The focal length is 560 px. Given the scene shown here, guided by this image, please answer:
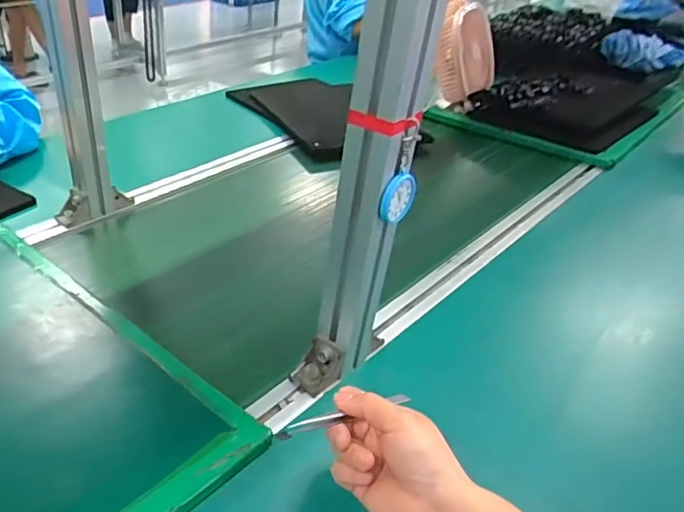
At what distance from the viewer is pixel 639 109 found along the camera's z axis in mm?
1441

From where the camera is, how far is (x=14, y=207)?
74.8cm

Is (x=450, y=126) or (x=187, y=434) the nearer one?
(x=187, y=434)

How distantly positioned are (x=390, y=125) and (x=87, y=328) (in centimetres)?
36.4

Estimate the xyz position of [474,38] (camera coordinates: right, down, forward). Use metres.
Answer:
(0.244, -0.422, 1.265)

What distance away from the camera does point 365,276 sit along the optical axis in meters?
0.506

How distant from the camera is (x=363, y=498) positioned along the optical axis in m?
0.403

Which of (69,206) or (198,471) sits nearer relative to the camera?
(198,471)

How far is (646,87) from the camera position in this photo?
4.875 ft

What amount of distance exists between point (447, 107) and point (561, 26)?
1.549 feet

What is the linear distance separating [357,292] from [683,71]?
130.3 cm

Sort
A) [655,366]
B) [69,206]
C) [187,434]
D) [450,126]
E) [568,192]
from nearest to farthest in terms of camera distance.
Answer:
[187,434]
[655,366]
[69,206]
[568,192]
[450,126]

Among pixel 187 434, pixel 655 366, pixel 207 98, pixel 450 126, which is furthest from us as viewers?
pixel 207 98

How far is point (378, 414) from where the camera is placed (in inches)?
15.63

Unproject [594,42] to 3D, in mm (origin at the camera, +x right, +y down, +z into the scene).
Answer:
(588, -503, 1602)

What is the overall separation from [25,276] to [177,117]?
1987mm

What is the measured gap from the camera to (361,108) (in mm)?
444

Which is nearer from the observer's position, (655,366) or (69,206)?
(655,366)

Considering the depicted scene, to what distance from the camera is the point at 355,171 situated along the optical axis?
1.539 feet

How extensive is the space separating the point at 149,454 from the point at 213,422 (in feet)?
0.208

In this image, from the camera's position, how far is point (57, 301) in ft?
1.890

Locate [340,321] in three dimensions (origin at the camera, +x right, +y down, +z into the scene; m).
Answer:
(-0.006, 0.065, 0.538)

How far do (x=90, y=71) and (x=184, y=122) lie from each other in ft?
6.169
